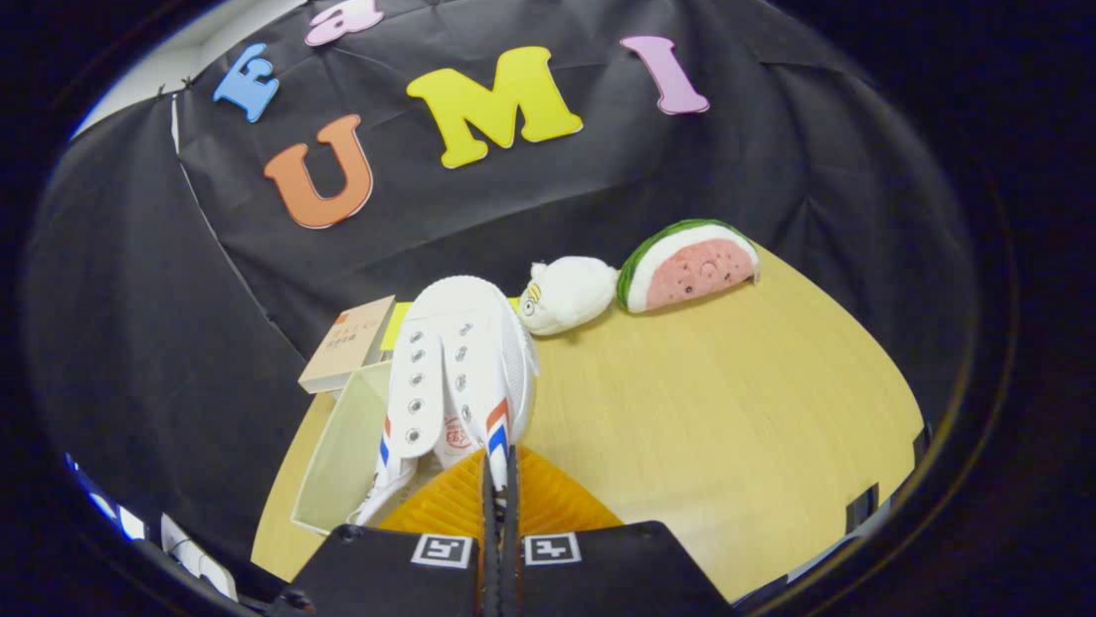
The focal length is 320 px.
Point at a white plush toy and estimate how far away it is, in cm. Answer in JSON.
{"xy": [569, 292], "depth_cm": 54.9}
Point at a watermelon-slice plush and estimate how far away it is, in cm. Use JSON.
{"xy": [697, 257], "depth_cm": 47.3}
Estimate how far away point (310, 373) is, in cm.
52.8
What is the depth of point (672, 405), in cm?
37.9
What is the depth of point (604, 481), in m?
0.319
